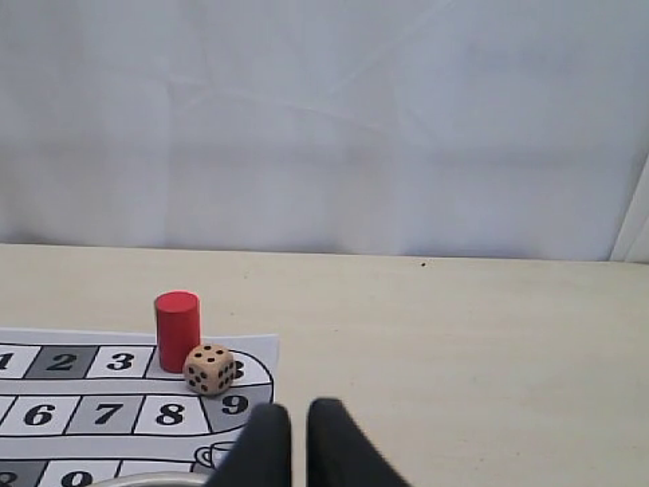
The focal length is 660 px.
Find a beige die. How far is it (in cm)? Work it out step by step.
Position in the image: (209, 365)
Opposite edges: (184, 364), (234, 374)
Size in pixels = √((234 − 184)² + (374 − 364)²) = 51 px
Actual size ≈ 3.8 cm
Distance from the camera = focal length × actual size / size in pixels = 660 × 3.8 / 51 = 49.2 cm
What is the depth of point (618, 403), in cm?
48.8
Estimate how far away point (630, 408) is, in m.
0.482
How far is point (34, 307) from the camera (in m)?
0.606
